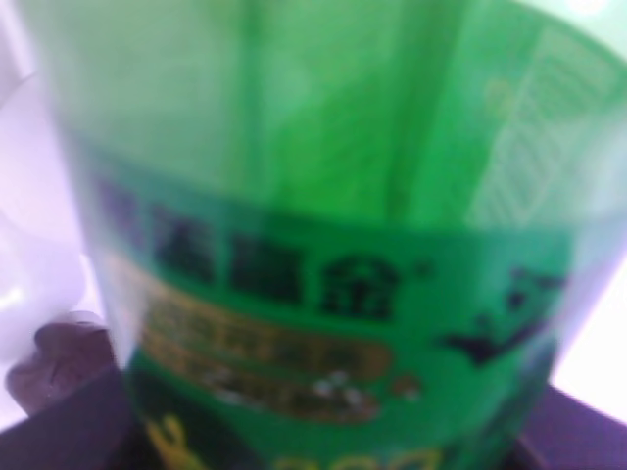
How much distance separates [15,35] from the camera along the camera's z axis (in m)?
0.19

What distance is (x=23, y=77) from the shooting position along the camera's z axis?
19.7 cm

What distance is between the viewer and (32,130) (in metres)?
0.20

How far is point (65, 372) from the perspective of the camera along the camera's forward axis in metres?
0.25

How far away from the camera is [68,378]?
0.823ft

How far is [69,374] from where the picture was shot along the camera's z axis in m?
0.25
